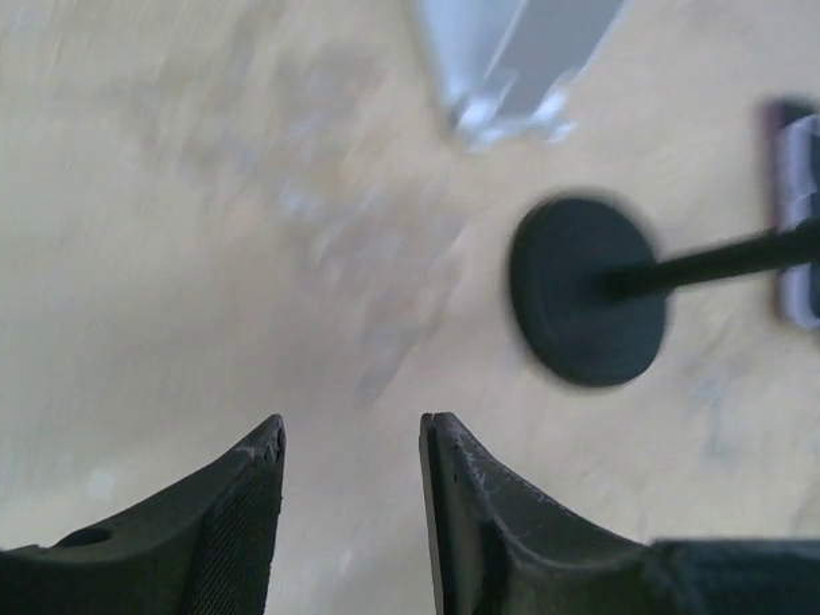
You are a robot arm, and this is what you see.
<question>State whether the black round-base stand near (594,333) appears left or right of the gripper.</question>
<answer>right</answer>
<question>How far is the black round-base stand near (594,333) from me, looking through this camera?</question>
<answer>30.8 cm</answer>
